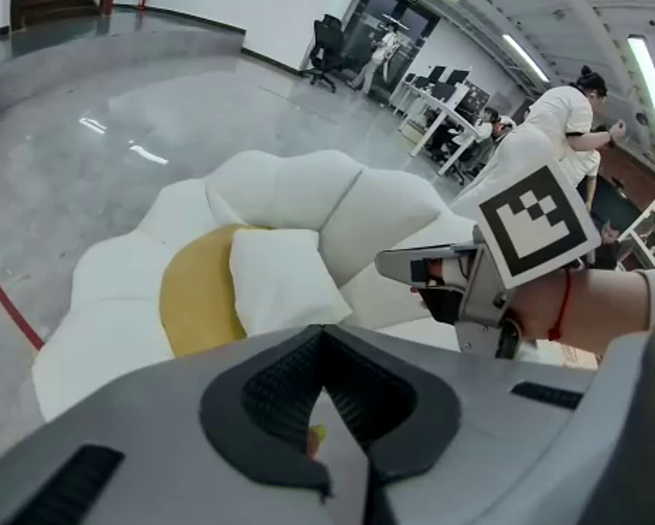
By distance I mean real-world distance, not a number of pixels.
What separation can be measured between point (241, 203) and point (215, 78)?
1.927 meters

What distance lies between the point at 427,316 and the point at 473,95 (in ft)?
8.990

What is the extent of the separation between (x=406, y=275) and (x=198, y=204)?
0.480 m

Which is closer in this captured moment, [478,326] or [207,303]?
[478,326]

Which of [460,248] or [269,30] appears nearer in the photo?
[460,248]

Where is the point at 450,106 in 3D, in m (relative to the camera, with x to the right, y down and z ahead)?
(1.443, -1.707, 1.839)

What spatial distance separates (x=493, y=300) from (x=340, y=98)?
11.201 feet

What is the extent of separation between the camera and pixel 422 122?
104.80 inches

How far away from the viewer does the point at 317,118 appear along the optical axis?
1728 millimetres

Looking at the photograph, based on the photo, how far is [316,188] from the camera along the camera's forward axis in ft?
1.666

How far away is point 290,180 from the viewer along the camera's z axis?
502mm

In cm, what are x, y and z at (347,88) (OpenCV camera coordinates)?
(42.1, -333.7, 327.9)

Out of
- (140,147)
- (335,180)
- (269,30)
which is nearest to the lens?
(335,180)

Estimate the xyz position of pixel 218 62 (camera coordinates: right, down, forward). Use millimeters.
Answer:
(-1245, -2206, 1589)

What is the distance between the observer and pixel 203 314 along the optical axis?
347mm

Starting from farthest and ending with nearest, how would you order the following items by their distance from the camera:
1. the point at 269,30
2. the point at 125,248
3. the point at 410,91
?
1. the point at 410,91
2. the point at 269,30
3. the point at 125,248

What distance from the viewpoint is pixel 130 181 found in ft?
1.959

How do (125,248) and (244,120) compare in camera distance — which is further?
(244,120)

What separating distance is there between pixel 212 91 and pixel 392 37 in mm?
4515

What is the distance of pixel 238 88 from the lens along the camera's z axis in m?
1.416

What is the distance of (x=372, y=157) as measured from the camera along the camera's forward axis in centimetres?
173.9

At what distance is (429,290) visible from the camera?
208mm

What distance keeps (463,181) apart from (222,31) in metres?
4.127
